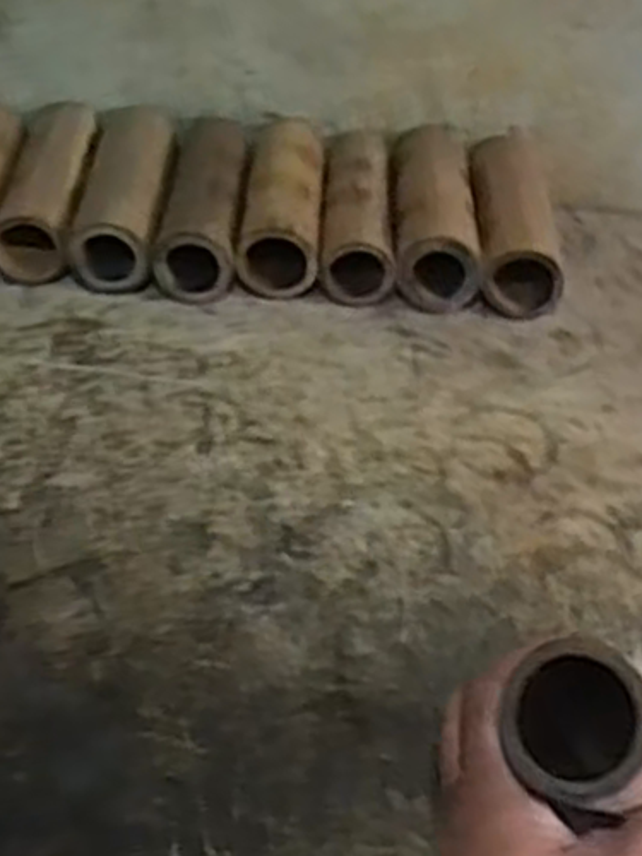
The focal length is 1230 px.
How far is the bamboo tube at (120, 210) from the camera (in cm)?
88.1
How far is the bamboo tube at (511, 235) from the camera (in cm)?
88.3
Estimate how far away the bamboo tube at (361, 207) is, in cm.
88.8
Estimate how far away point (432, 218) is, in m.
0.859
